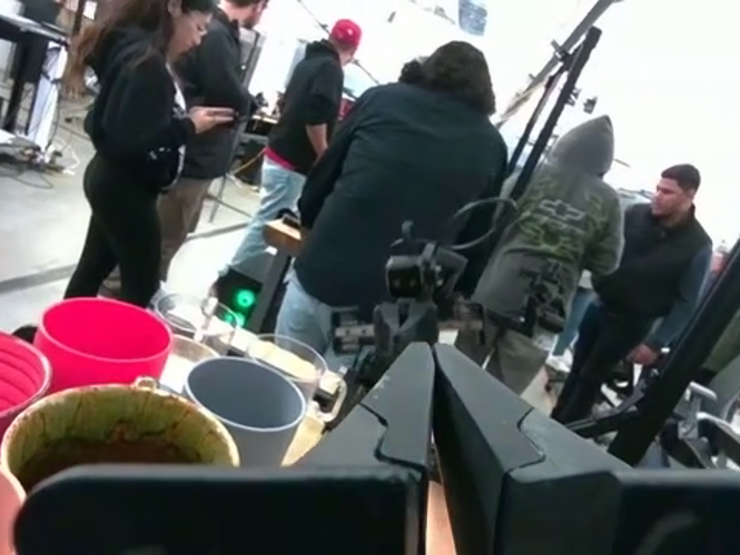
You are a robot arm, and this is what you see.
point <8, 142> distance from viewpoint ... 3.57 m
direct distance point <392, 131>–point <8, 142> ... 3.64 m
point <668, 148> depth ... 3.30 m
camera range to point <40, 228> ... 2.97 m
